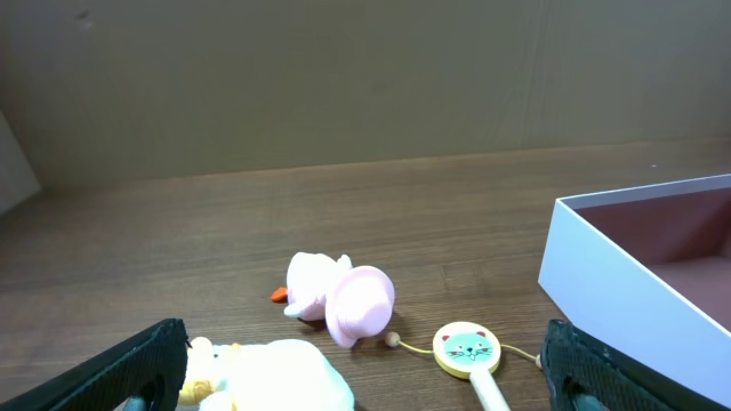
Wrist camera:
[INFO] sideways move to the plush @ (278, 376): 2in left.
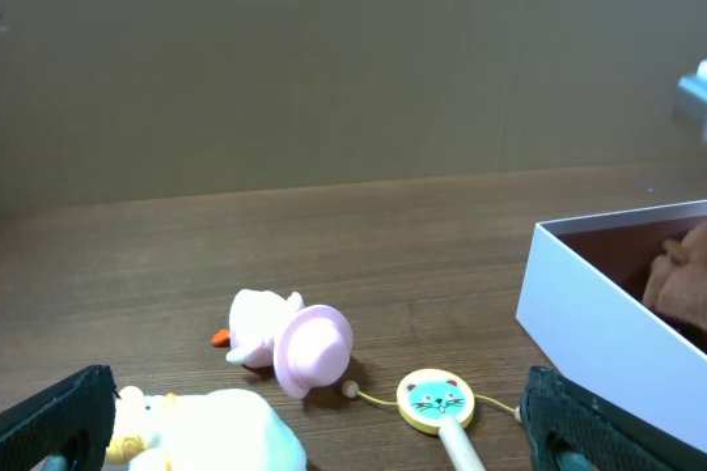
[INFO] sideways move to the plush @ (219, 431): 2in left.
